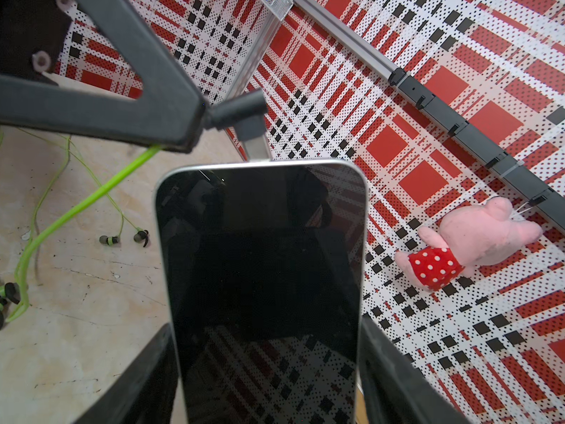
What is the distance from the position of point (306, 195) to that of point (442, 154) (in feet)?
1.876

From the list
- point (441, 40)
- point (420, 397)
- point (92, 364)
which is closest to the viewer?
point (420, 397)

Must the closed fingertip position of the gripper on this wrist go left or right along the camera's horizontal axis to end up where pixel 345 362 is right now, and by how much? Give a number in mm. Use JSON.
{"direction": "right", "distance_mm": 29}

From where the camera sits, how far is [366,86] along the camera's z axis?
62.3 cm

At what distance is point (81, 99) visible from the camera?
0.191 ft

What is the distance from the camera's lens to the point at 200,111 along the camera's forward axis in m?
0.067

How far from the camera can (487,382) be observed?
0.496m

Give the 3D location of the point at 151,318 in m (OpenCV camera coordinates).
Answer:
(-0.190, 0.143, 0.333)

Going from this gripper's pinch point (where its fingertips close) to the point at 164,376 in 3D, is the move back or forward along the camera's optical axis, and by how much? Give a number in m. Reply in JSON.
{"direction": "back", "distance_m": 0.017}

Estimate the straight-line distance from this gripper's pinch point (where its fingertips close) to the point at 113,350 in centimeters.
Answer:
29.9

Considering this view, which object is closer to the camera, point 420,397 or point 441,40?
point 420,397

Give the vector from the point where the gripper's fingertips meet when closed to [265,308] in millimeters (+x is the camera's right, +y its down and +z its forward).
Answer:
(0, -17, -11)

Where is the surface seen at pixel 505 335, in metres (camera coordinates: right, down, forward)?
(0.416, 0.217, 0.480)

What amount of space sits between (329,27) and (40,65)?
0.740 metres

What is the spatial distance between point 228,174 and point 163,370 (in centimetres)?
6.5

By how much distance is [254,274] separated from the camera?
0.082m

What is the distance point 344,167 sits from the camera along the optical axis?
7.9cm

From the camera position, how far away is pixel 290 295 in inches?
3.34

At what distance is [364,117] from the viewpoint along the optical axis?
62.8cm

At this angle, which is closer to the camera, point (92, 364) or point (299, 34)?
point (92, 364)

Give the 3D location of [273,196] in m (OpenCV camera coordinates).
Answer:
(-0.003, -0.005, 0.078)

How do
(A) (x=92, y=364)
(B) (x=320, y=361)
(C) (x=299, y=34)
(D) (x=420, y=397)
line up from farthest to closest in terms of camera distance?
1. (C) (x=299, y=34)
2. (A) (x=92, y=364)
3. (B) (x=320, y=361)
4. (D) (x=420, y=397)

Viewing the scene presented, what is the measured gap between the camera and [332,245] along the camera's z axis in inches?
3.27

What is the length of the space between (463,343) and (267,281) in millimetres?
620

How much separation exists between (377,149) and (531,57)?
0.284 meters

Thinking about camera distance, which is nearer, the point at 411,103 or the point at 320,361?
the point at 320,361

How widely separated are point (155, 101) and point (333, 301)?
0.271 feet
